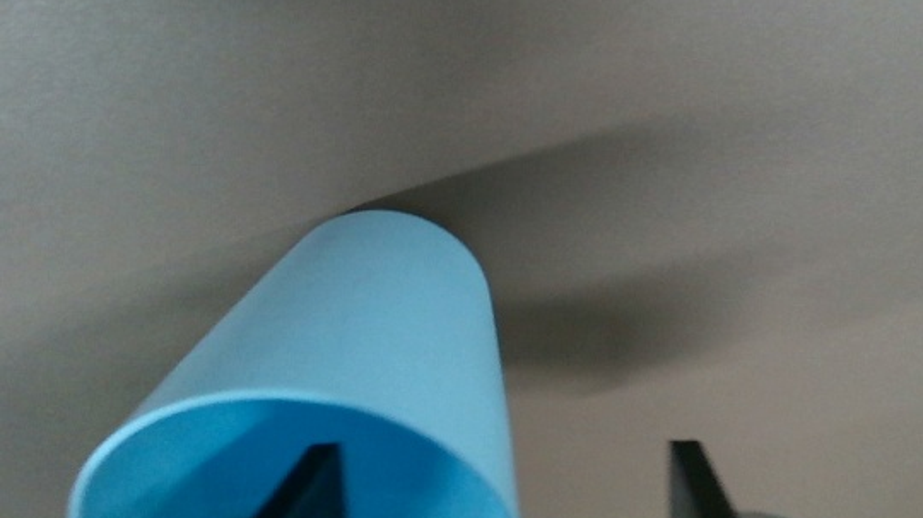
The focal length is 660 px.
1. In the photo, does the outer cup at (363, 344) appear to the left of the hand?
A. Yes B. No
A
